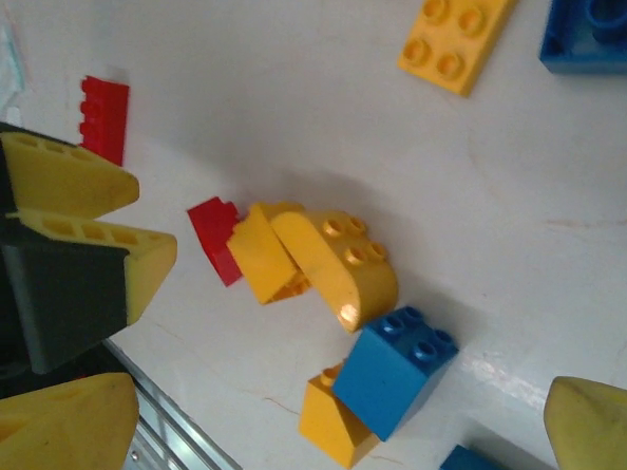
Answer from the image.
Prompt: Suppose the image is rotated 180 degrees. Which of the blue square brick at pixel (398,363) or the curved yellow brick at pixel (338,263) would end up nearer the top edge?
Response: the blue square brick

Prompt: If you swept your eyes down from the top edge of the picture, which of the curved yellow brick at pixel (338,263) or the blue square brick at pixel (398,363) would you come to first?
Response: the curved yellow brick

